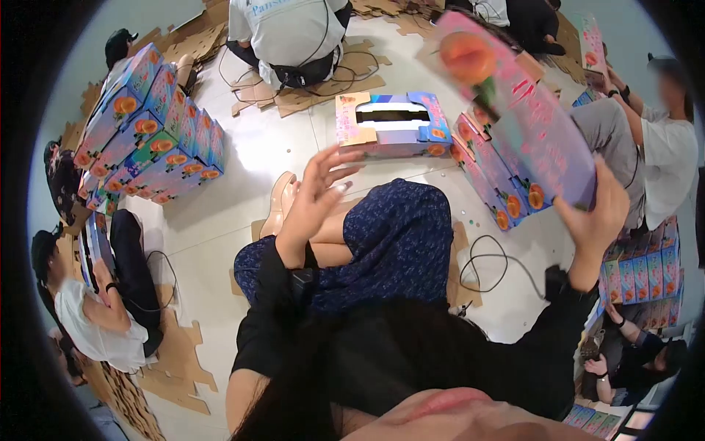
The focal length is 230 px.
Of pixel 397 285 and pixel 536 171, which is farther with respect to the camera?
pixel 397 285

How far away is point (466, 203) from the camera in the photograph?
0.777 m

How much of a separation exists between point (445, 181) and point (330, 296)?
0.560 m

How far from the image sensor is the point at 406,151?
777mm

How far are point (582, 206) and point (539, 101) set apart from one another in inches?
6.27

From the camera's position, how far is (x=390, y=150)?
2.517 feet

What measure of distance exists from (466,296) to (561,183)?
560mm

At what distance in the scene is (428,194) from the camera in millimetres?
532

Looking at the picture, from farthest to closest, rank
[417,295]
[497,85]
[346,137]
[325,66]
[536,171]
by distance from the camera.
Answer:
1. [325,66]
2. [346,137]
3. [417,295]
4. [536,171]
5. [497,85]

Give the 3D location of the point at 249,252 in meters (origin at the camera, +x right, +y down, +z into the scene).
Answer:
(-0.308, 0.086, 0.508)

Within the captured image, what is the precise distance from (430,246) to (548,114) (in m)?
0.386

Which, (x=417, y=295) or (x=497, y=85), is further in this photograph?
(x=417, y=295)

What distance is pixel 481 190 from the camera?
751 millimetres

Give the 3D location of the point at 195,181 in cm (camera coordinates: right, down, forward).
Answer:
(-71.6, -15.2, 70.8)

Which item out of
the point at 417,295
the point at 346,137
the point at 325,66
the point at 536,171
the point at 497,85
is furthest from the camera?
the point at 325,66

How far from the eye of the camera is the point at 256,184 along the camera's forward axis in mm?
767

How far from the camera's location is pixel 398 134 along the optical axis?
71.0cm

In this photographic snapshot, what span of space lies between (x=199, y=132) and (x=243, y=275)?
562 mm

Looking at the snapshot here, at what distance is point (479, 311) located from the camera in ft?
2.150

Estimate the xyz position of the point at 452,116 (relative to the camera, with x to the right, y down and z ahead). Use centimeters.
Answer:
(35.3, -44.0, 85.7)

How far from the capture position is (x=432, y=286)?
51.0 cm

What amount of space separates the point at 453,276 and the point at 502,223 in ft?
0.887
